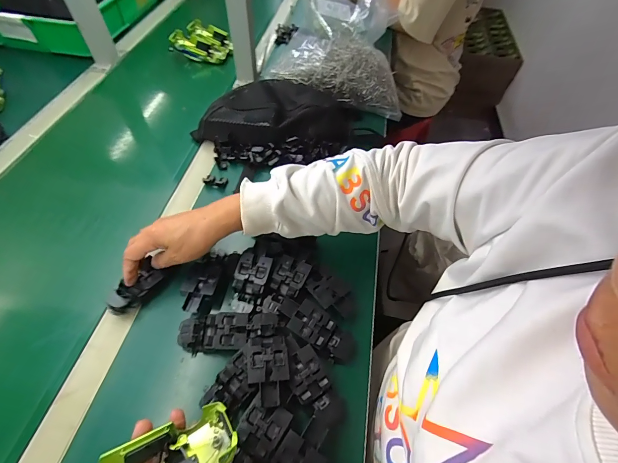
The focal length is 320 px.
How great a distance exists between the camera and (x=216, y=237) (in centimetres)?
36.8

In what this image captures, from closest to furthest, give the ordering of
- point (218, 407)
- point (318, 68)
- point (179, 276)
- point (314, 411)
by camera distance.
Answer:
point (218, 407), point (314, 411), point (179, 276), point (318, 68)

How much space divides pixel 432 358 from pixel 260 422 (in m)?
0.184

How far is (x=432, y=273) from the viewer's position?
85.9cm

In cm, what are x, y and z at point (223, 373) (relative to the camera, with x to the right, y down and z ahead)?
(-9.5, 15.6, 34.6)

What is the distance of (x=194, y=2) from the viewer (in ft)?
3.704

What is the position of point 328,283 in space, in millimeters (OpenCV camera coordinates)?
(24, 68, 414)

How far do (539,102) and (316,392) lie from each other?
5.408 feet

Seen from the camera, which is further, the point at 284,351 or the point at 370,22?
the point at 370,22

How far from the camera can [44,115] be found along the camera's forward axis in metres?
0.618

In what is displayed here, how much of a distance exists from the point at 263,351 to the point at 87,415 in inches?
8.45

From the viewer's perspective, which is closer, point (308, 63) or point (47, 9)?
point (308, 63)

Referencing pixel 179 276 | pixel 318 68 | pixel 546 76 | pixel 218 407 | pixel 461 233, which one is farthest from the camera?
pixel 546 76

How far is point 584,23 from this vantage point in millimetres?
1047

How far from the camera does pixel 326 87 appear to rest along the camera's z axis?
629 mm

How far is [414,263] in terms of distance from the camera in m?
0.918

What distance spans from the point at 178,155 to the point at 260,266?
734 mm

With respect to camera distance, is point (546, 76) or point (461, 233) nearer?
point (461, 233)

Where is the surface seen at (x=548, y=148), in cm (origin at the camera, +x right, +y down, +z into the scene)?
(17.8, -6.2, 24.2)

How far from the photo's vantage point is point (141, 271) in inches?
15.97

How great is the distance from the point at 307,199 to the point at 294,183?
0.084 feet

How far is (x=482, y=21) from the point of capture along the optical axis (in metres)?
1.987

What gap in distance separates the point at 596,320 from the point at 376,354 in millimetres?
404
